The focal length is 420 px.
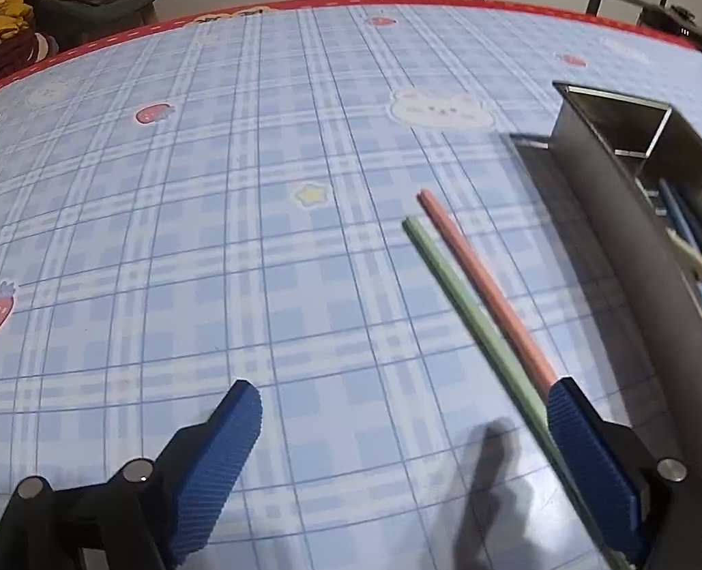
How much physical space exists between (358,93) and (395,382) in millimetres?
192

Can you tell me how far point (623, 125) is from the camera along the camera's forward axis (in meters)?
0.205

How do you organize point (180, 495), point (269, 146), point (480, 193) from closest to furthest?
point (180, 495), point (480, 193), point (269, 146)

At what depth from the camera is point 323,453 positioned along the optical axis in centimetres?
12.6

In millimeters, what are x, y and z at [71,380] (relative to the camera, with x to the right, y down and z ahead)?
(-113, 38, 137)

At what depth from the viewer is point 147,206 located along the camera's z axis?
192mm

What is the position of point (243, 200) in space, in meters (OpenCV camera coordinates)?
(-0.051, -0.039, 0.192)

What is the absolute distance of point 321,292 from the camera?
162 mm

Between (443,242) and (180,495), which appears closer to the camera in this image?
(180,495)

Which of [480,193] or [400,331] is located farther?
[480,193]

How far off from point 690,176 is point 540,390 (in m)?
0.172

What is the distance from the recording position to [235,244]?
176 millimetres

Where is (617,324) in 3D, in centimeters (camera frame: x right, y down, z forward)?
(11.0, 1.7, 15.0)

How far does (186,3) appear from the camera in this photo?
890 mm

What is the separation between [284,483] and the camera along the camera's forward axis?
0.393ft

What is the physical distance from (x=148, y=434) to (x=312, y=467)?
5.9cm

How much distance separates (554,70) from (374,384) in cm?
30.9

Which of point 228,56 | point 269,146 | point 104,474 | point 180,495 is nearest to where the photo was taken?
point 180,495

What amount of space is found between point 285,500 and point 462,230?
0.431 feet

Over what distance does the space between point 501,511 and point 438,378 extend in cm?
5.1

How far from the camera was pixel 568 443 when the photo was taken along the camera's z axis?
90 mm

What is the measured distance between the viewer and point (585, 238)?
0.583 ft

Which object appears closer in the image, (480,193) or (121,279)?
(121,279)
